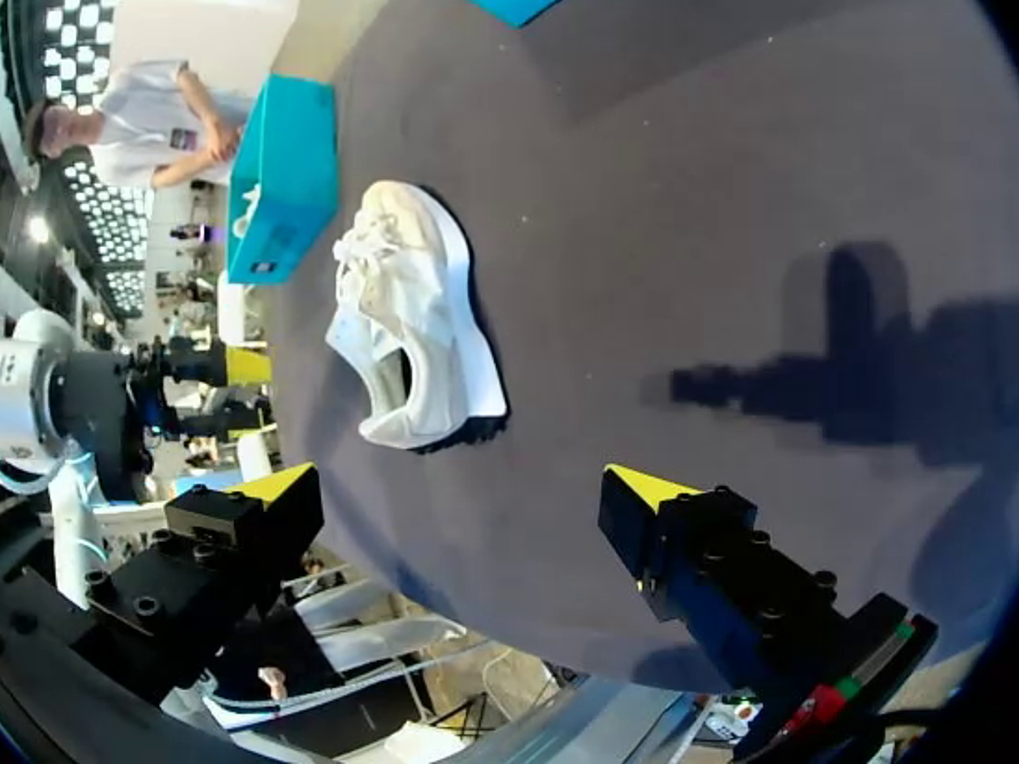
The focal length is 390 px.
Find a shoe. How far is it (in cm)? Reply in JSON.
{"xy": [420, 321], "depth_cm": 31.6}
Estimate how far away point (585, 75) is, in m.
0.259
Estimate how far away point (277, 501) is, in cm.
8.2
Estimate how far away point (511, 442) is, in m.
0.344
